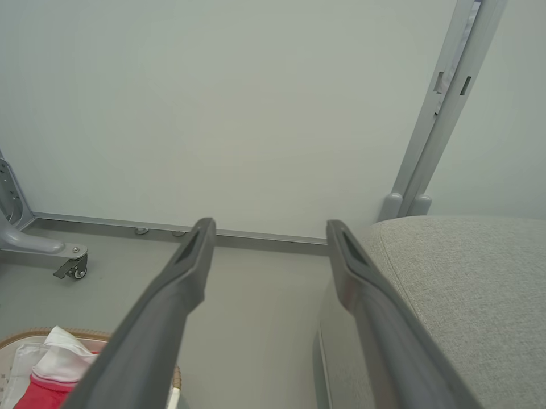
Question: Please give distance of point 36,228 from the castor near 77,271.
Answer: 304 mm

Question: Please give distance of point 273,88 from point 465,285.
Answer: 448 mm

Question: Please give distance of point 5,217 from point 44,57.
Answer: 378 mm

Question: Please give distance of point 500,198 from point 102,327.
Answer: 932 mm

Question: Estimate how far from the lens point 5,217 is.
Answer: 604 mm

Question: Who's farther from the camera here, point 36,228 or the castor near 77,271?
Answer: point 36,228

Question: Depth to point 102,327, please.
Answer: 559 mm

